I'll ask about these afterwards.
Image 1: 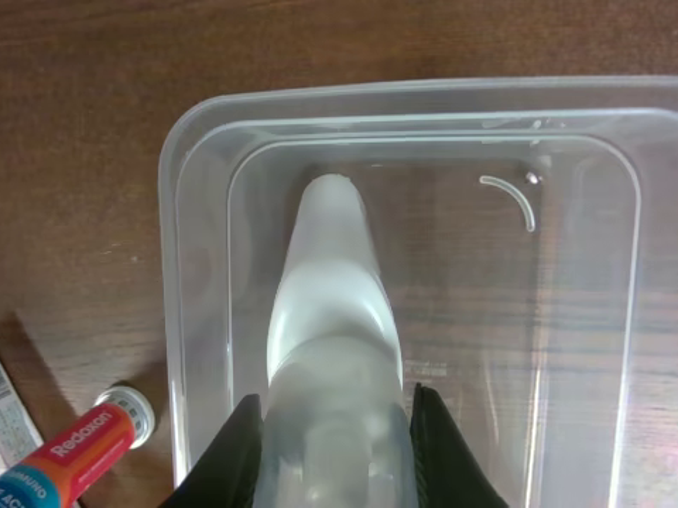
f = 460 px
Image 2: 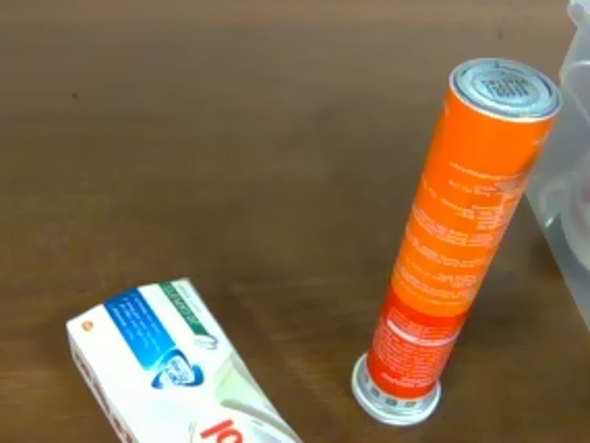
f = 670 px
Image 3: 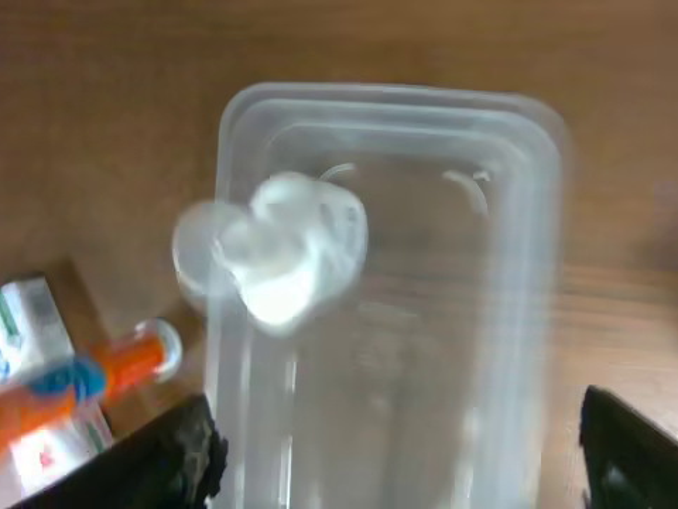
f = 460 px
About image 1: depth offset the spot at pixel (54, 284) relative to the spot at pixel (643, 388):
31 mm
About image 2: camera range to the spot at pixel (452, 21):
506 mm
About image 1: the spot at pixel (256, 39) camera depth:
205 mm
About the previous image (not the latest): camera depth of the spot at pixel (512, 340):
291 mm
